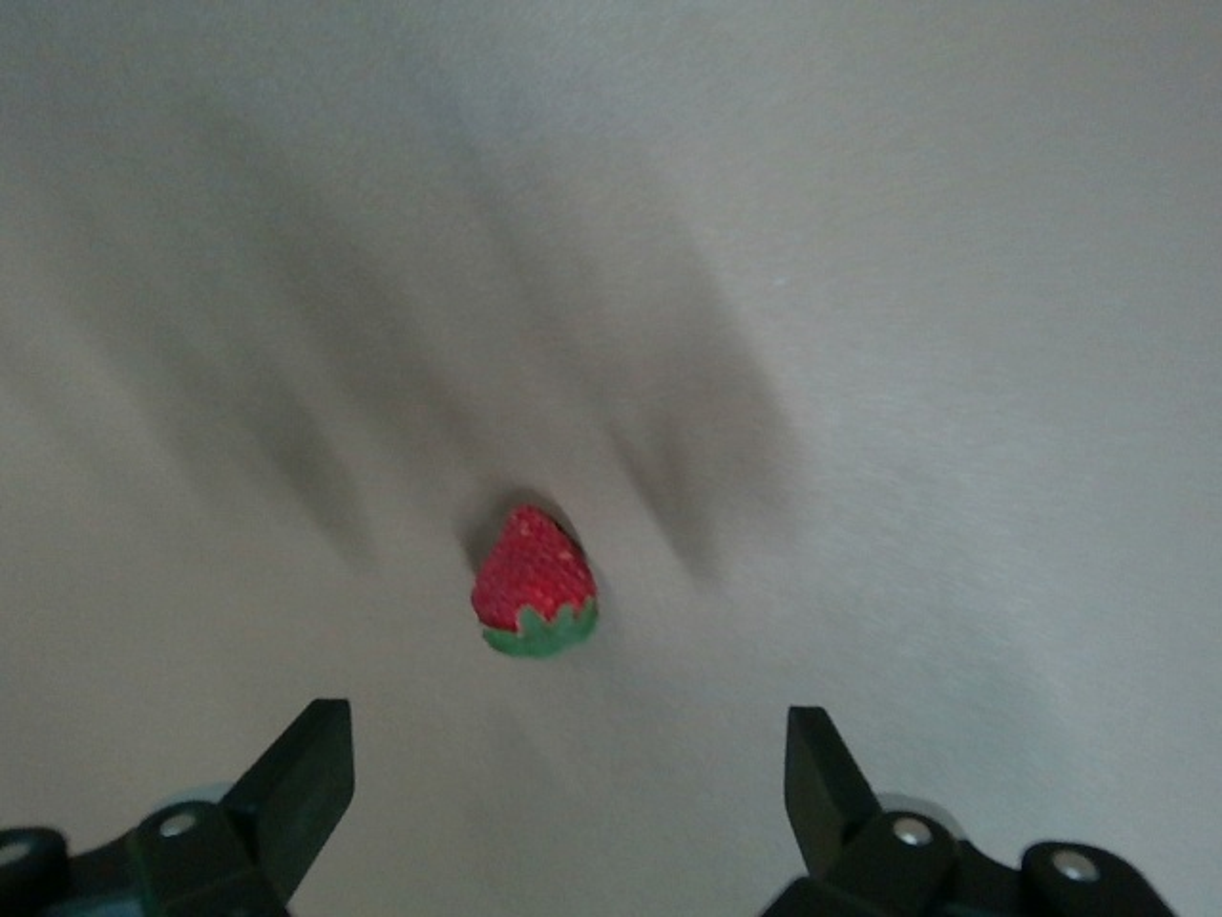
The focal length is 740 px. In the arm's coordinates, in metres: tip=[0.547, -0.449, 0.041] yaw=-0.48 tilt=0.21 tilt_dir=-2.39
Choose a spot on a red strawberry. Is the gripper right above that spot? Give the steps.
Red strawberry: pixel (531, 597)
Where the gripper would land: (592, 638)
Offset right in the image: about -0.013 m
Offset up in the image: about 0.021 m
Image right, in the arm's axes = (cos(yaw), sin(yaw)) = (cos(-0.48), sin(-0.48)) = (0.887, -0.462)
Image up, in the arm's axes = (-sin(yaw), cos(yaw)) = (0.462, 0.887)
Move = offset right * image right + offset up * image up = -0.013 * (0.887, -0.462) + 0.021 * (0.462, 0.887) = (-0.002, 0.025) m
Goal = tip + move = (0.547, -0.449) + (-0.002, 0.025) = (0.545, -0.424) m
Distance to move = sqrt((-0.002)^2 + 0.025^2) = 0.025 m
Lined up (within 0.02 m)? 0.025 >= 0.02, so no
